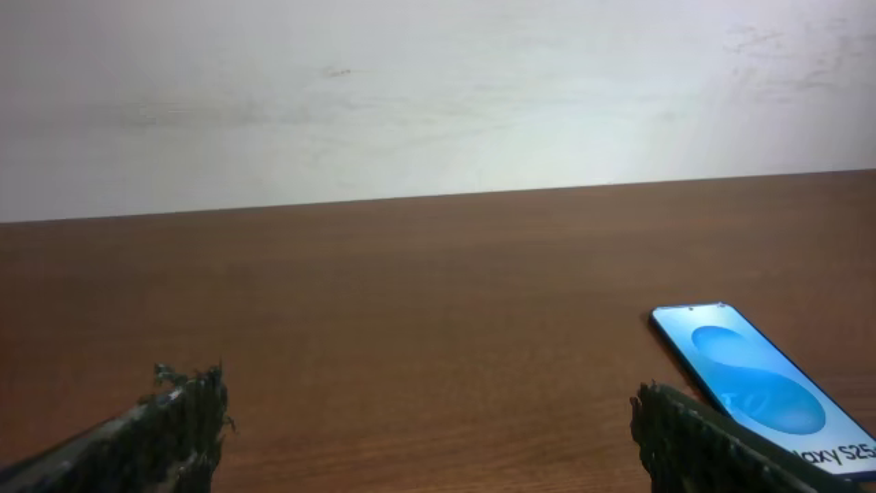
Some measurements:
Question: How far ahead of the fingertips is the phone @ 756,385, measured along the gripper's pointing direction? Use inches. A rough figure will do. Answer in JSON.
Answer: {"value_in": 7}

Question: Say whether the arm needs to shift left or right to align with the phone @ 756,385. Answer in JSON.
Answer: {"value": "right"}

